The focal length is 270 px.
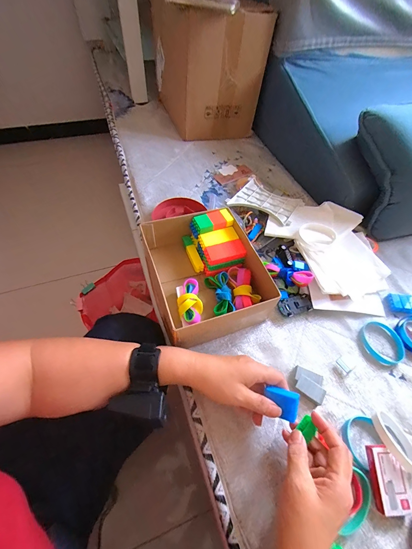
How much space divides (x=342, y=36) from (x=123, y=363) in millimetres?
888

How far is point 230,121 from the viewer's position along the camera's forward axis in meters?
0.790

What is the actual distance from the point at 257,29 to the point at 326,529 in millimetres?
887

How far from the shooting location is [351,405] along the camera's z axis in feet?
1.286

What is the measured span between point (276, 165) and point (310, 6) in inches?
12.98

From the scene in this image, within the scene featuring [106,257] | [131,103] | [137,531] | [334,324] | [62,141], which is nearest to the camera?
[334,324]

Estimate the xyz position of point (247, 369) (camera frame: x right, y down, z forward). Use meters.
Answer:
(0.052, 0.119, 0.339)

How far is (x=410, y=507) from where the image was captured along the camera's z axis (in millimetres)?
317

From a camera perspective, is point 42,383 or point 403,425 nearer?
point 42,383

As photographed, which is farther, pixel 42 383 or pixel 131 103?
pixel 131 103

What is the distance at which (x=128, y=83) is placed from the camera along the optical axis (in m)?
0.897

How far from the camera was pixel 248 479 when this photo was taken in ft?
1.095

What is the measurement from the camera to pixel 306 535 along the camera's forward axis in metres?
0.243

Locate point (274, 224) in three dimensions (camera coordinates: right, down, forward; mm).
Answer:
(142, -103, 555)

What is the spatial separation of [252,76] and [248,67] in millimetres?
24

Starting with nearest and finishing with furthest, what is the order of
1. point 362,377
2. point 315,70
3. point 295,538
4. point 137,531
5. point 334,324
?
point 295,538, point 362,377, point 334,324, point 137,531, point 315,70

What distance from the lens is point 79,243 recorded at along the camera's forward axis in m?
1.083

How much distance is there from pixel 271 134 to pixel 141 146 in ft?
1.261

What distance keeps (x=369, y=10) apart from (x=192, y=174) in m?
0.566

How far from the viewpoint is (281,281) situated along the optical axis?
491mm

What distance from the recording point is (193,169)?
70.4 centimetres

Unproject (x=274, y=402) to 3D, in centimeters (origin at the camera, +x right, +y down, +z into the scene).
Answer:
(8.5, 15.9, 33.4)

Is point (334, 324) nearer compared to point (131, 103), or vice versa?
point (334, 324)
